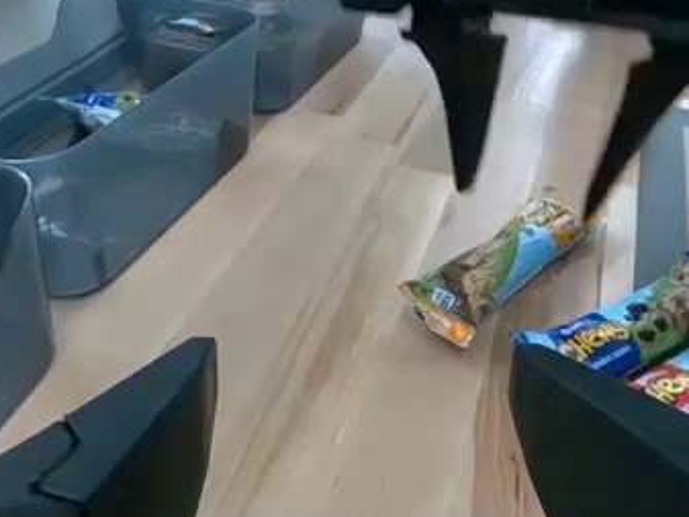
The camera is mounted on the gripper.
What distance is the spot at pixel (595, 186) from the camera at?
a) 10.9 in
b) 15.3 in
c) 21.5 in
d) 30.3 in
a

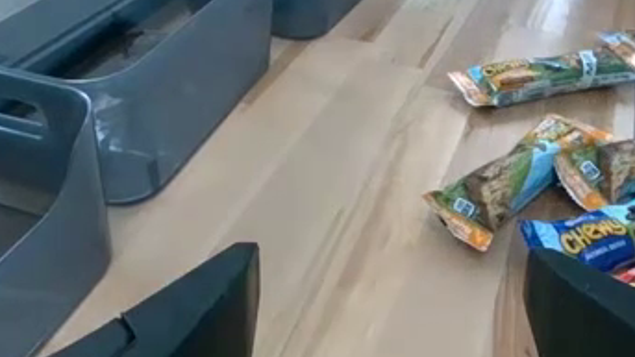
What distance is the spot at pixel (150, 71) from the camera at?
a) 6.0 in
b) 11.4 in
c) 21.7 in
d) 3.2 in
b

